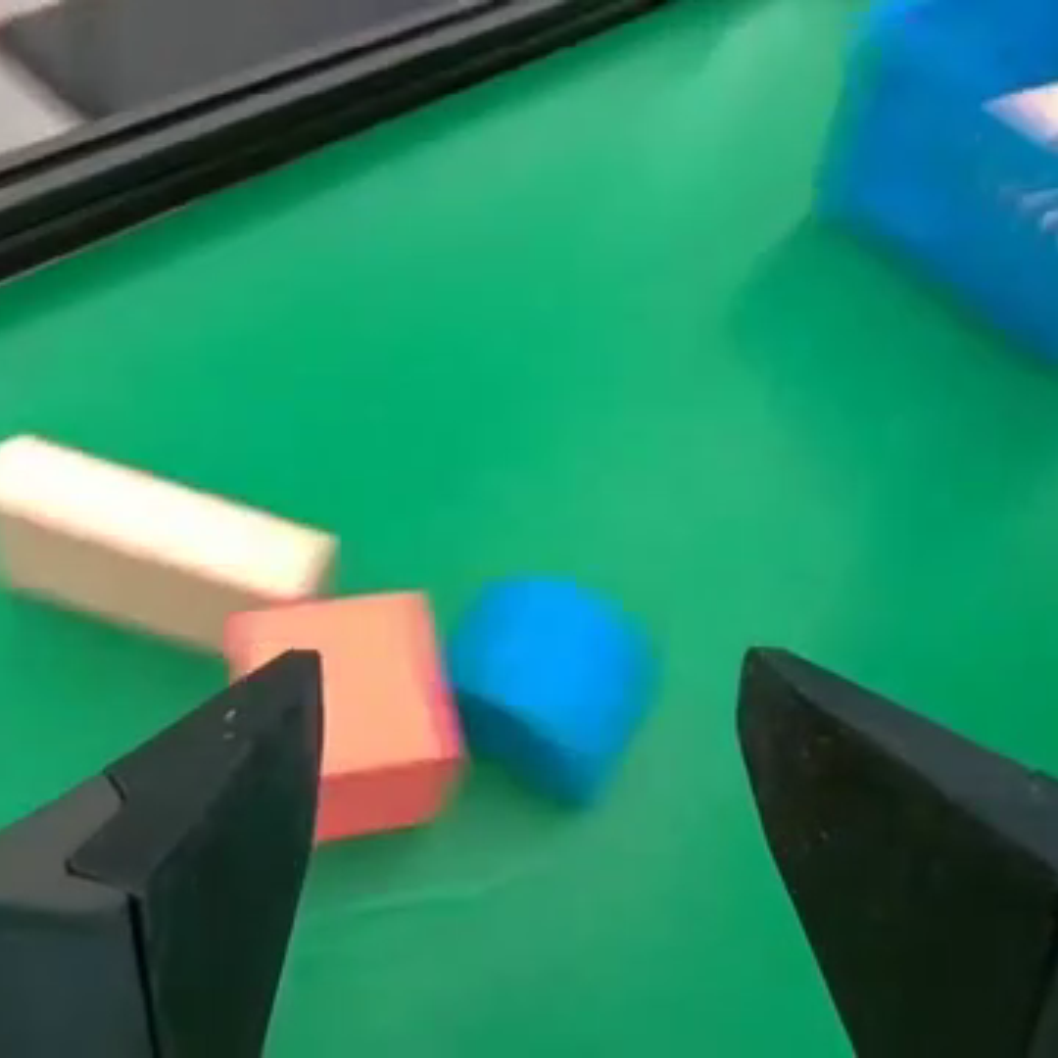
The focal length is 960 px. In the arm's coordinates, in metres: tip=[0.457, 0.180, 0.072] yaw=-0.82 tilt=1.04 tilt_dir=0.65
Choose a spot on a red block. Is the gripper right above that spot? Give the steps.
Red block: pixel (351, 709)
Spot straight below the gripper: (432, 908)
Gap right in the picture ≈ -0.018 m
Gap up in the picture ≈ 0.020 m
Picture right, in the arm's axes = (cos(yaw), sin(yaw)) = (cos(-0.82), sin(-0.82)) = (0.682, -0.731)
Picture up, in the arm's axes = (-sin(yaw), cos(yaw)) = (0.731, 0.682)
Move = gap right * picture right + gap up * picture up = -0.018 * (0.682, -0.731) + 0.020 * (0.731, 0.682) = (0.002, 0.027) m
Goal = tip + move = (0.457, 0.180) + (0.002, 0.027) = (0.459, 0.207) m
Distance to move = sqrt(0.002^2 + 0.027^2) = 0.027 m
Lined up (within 0.02 m)? 0.027 >= 0.02, so no
